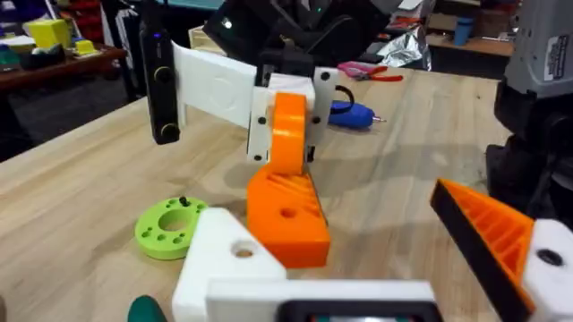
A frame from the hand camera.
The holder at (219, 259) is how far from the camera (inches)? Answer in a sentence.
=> The distance between the lens and the holder at (219, 259) is 5 inches.
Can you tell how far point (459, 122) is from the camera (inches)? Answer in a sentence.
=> Point (459, 122) lies at roughly 25 inches from the camera.
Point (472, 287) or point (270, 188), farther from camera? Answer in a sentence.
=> Of point (472, 287) and point (270, 188), the one with the larger depth is point (472, 287).
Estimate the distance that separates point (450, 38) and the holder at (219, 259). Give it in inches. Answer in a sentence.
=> Going straight from point (450, 38) to the holder at (219, 259) covers 81 inches.
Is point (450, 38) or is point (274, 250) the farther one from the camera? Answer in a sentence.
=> Comparing point (274, 250) and point (450, 38), the more distant object is point (450, 38).
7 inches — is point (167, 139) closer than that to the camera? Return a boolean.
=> False
